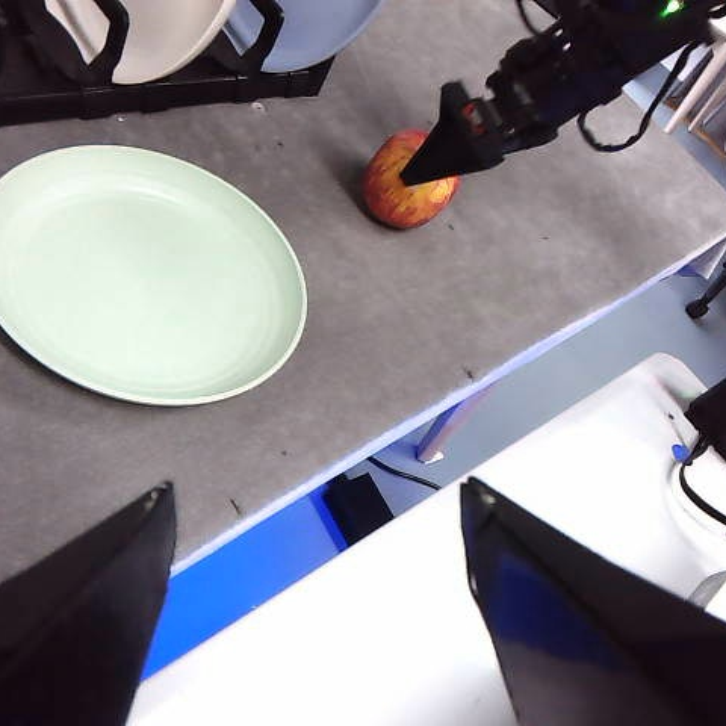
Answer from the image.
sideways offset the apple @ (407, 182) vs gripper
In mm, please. 68 millimetres right, roughly.
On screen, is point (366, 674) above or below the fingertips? In the image, point (366, 674) is below the fingertips.
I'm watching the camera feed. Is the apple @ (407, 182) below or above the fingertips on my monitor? The apple @ (407, 182) appears above the fingertips in the frame.
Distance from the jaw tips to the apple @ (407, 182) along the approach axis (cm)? 43.0 centimetres more.
